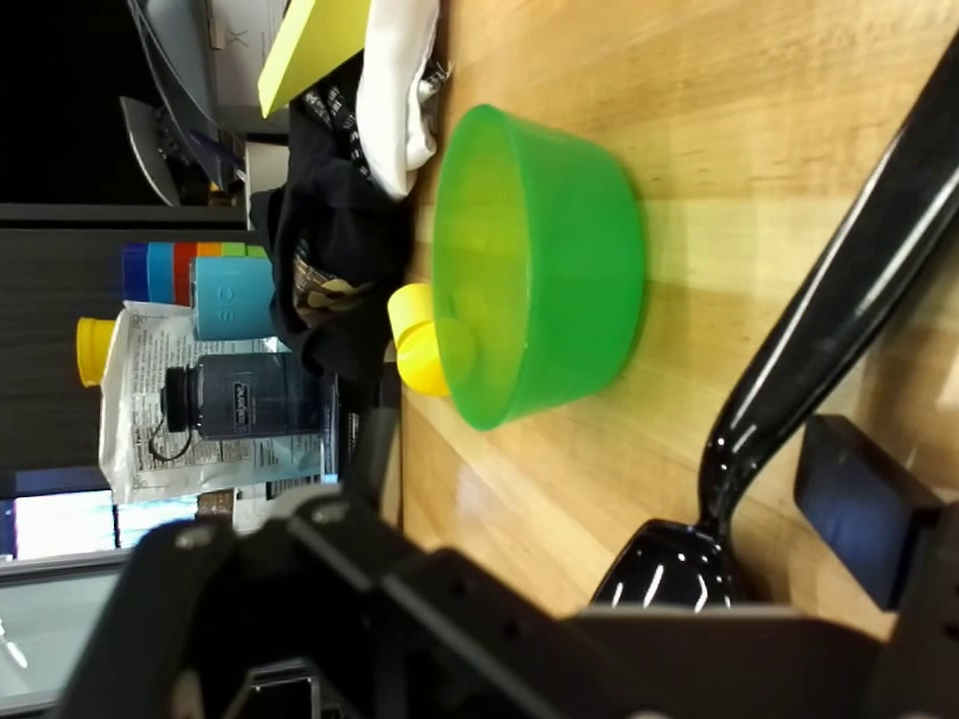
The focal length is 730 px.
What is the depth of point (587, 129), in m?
0.286
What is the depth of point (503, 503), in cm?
40.6
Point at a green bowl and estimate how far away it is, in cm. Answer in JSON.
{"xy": [535, 226], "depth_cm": 22.0}
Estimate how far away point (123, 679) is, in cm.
8.0
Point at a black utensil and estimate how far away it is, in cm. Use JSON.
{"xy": [673, 567], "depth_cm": 20.0}
